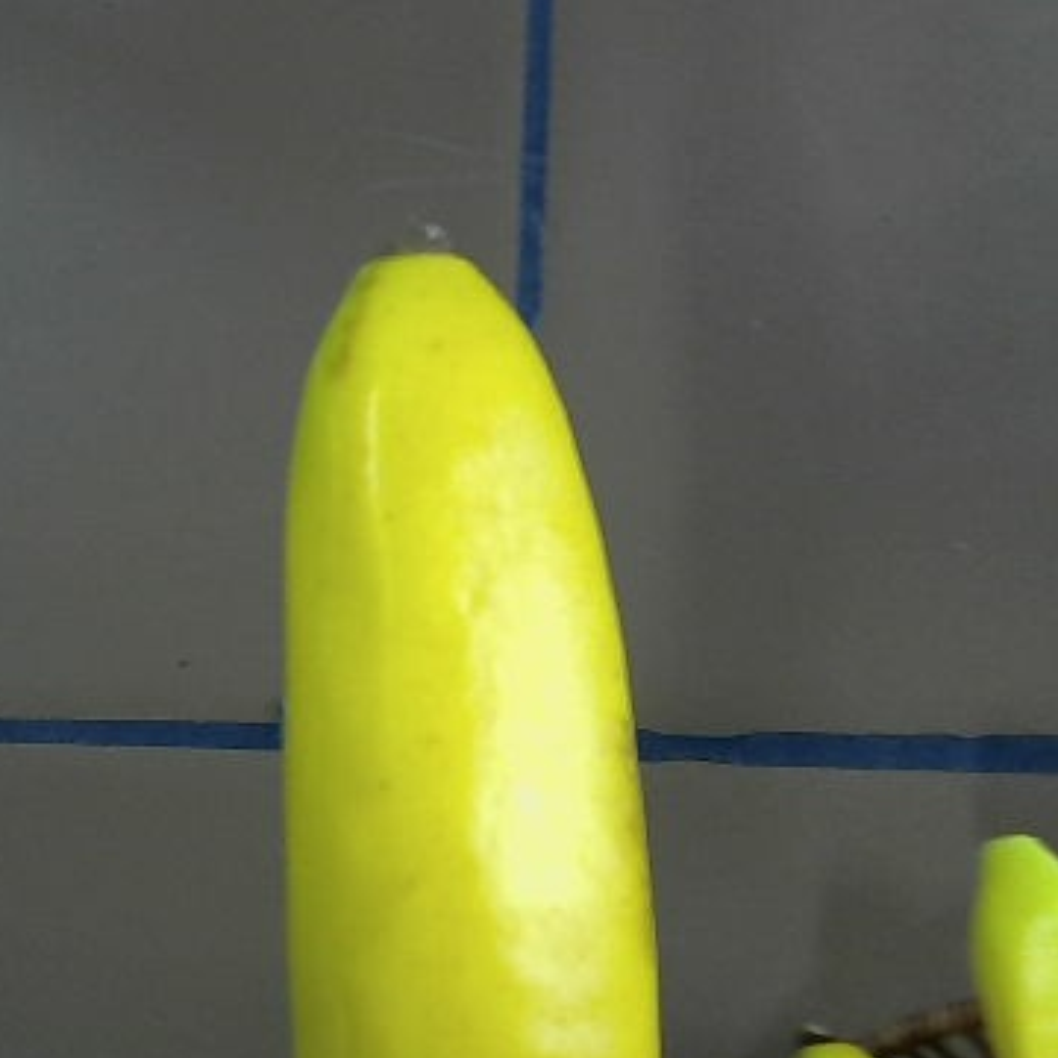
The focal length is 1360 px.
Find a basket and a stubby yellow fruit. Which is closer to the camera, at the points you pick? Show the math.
Basket: at (933, 1050), depth ≈ 32.3 cm
Stubby yellow fruit: at (462, 800), depth ≈ 13.8 cm
Depths: 13.8 < 32.3
Closer to the camera: stubby yellow fruit
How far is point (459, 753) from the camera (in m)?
0.140
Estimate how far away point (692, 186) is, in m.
0.439
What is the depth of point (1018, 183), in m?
0.384
